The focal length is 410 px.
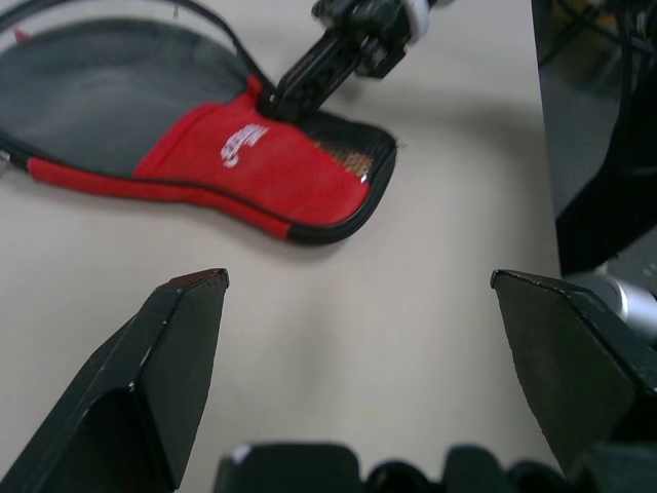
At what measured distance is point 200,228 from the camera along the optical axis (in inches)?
8.81

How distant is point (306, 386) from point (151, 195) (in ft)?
0.453

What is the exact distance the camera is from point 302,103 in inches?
10.55

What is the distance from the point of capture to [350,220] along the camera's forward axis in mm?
219

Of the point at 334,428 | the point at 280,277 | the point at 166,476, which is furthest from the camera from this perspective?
the point at 280,277

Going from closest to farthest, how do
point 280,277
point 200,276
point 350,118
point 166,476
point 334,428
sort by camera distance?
point 166,476, point 200,276, point 334,428, point 280,277, point 350,118

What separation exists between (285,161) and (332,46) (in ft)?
0.282

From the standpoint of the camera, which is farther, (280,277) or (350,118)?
(350,118)

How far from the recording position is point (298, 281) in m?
0.209

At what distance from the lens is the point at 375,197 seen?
0.234 metres

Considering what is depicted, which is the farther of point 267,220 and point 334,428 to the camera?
point 267,220

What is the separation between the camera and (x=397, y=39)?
26.1 cm

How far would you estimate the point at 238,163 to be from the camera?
0.771ft

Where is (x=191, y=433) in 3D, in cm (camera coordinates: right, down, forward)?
(-2.5, 3.4, 7.3)

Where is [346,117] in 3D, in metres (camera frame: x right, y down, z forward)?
(0.013, -0.097, 0.299)

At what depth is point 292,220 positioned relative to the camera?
0.217 m

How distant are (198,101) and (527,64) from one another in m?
0.305

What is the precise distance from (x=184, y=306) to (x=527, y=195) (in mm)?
255

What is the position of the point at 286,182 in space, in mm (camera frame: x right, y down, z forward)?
(-24, -38, 230)

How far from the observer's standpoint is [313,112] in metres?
0.277

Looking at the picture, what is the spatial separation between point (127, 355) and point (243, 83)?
264 mm

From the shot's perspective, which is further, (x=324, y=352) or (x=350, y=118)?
(x=350, y=118)

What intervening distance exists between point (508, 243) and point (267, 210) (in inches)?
5.66
